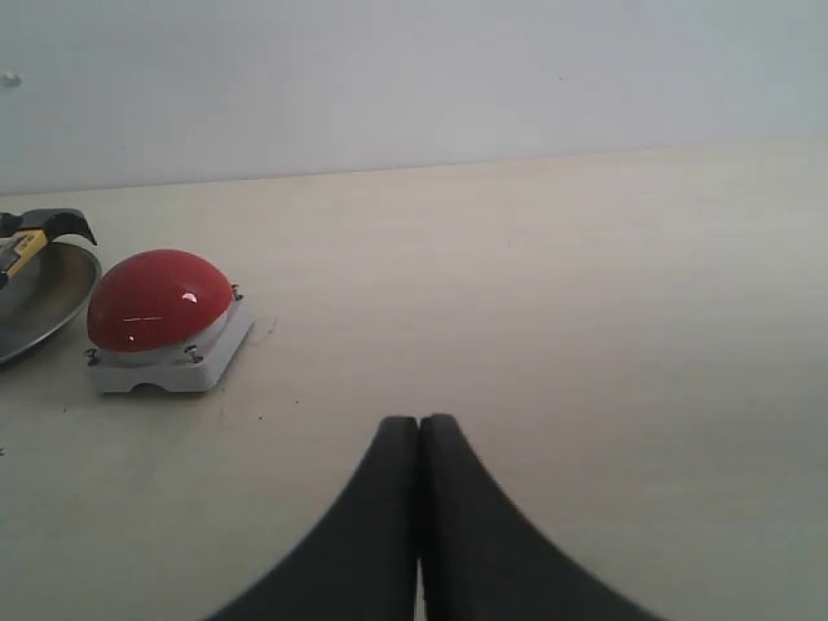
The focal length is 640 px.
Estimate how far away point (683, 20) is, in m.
0.59
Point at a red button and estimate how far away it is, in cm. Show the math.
Position in the image: (159, 302)
Opposite edges: (169, 250), (169, 391)
Size in pixels = 391 − 250 = 141 px
Physical size ≈ 9.1 cm
Distance from the camera = focal length × physical size ÷ size in pixels = 640 × 9.1 ÷ 141 = 41.3 cm
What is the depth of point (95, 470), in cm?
36.4
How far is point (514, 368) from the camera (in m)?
0.40
